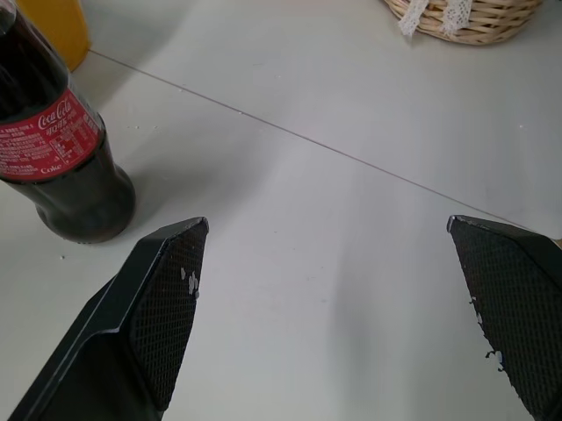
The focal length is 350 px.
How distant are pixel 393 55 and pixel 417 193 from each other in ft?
0.568

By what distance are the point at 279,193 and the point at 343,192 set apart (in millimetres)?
52

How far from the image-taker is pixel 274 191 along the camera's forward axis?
0.268 metres

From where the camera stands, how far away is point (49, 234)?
23.1cm

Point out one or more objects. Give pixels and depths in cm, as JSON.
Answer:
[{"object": "cola bottle", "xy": [60, 148], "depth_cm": 15.6}]

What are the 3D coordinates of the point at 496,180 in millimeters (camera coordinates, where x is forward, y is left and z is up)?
(302, -194, 26)

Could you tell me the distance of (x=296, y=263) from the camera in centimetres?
24.1

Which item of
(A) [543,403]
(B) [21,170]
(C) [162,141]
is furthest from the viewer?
(C) [162,141]

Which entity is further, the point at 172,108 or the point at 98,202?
the point at 172,108

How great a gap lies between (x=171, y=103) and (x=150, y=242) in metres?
0.254

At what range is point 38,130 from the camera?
0.471 feet

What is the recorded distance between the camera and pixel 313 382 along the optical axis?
203mm

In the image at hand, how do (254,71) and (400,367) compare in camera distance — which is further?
(254,71)

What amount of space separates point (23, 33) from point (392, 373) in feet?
0.819

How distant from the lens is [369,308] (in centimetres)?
23.1

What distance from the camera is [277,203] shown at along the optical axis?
26.3 cm

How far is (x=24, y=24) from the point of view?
13.0 cm

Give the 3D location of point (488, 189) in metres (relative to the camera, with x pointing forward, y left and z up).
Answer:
(0.296, -0.183, 0.018)
